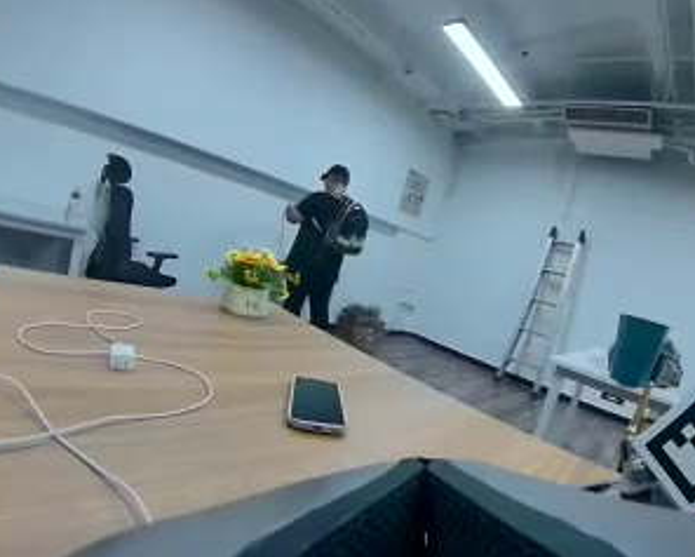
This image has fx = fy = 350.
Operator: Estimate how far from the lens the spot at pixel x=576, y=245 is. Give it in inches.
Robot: Roughly 132.3 in.
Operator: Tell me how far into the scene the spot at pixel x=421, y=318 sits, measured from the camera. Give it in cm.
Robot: The depth is 478.8 cm.
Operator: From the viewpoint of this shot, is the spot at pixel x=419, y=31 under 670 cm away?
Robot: yes
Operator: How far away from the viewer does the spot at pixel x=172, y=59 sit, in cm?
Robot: Around 251.3 cm.
